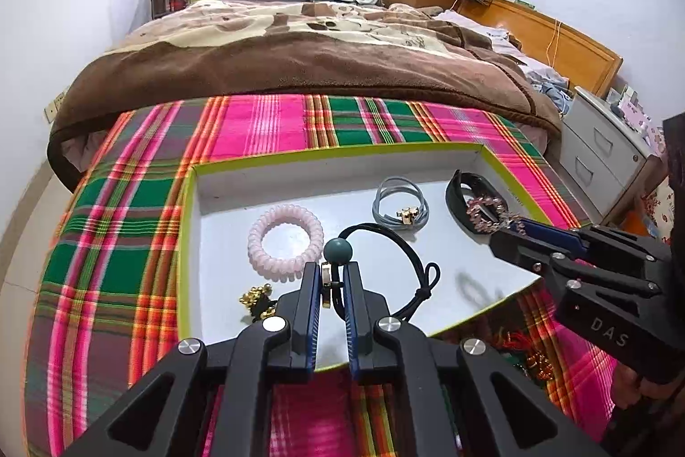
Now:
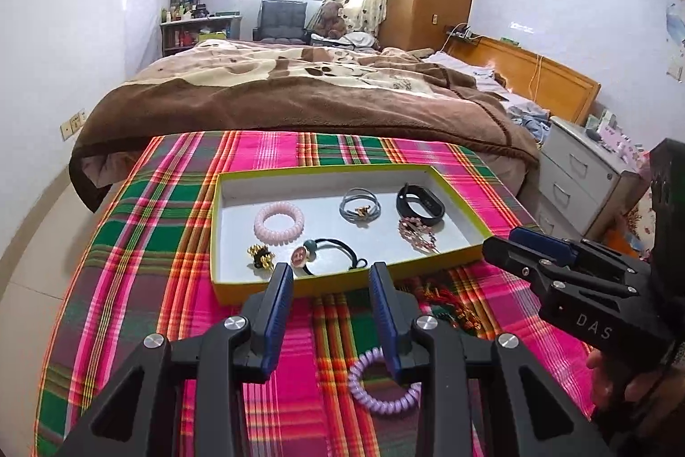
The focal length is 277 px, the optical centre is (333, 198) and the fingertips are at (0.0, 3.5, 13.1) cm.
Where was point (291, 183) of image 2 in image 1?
[299, 173]
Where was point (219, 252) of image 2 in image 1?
[197, 294]
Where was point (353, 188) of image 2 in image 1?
[388, 177]
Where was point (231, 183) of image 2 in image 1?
[213, 177]
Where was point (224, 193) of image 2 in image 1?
[203, 191]
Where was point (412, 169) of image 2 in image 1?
[459, 149]
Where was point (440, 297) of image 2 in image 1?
[511, 343]
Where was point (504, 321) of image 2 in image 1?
[570, 360]
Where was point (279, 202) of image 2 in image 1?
[284, 205]
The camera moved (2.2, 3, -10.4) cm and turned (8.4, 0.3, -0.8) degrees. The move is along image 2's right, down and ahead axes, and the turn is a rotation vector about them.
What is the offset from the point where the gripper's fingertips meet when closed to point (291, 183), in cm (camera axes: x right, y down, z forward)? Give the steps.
Same point in image 1: (299, 173)
Lens distortion: small
Without the rotation = (299, 173) rotated by (-8.4, -0.3, 0.8) degrees = (298, 213)
Parallax in y = 213 - 183 = 30 px
Pixels from centre = 213 - 198 = 15 px
Depth = (focal length * move down - pixels from centre * move ahead) / parallax = (277 * 3 - 15 * (-10.4)) / 30 = (831 - (-156)) / 30 = 987 / 30 = 32.9 cm
Right of the camera = (x - centre x) * depth / focal length = (291 - 333) * 32.9 / 277 = -5.0 cm
Down from the camera = (y - centre y) * depth / focal length = (183 - 198) * 32.9 / 277 = -1.8 cm
Offset = (right, down, depth) - fingertips = (-5.0, -1.8, 32.9) - (0.0, 3.5, 13.1) = (-5.0, -5.3, 19.8) cm
Between the fingers? no
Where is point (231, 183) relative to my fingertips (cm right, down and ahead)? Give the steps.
Same point in image 1: (213, 177)
Lens distortion: small
Without the rotation = (213, 177) rotated by (-8.4, -0.3, 0.8) degrees = (211, 216)
Parallax in y = 216 - 183 = 33 px
Pixels from centre = 216 - 198 = 18 px
Depth = (focal length * move down - pixels from centre * move ahead) / parallax = (277 * 3 - 18 * (-10.4)) / 33 = (831 - (-187.2)) / 33 = 1018.2 / 33 = 30.9 cm
Right of the camera ~ -11.9 cm
Down from the camera ~ -1.8 cm
Offset = (right, down, depth) - fingertips = (-11.9, -1.8, 30.9) - (0.0, 3.5, 13.1) = (-11.9, -5.3, 17.8) cm
Between the fingers? no
